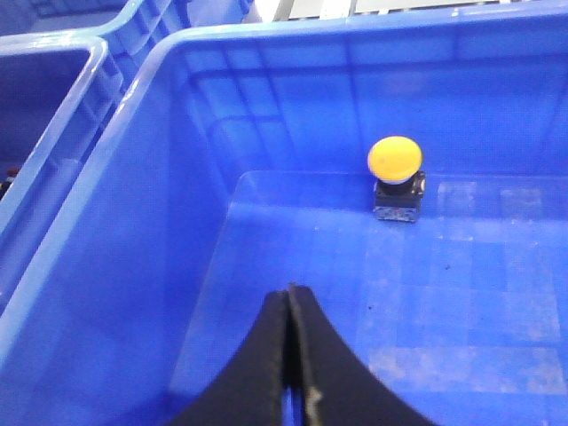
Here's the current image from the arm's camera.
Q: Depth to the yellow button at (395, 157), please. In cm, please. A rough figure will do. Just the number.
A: 31
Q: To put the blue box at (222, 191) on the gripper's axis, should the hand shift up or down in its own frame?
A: down
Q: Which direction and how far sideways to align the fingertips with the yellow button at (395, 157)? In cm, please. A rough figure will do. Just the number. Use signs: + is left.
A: -8
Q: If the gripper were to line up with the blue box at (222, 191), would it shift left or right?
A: left
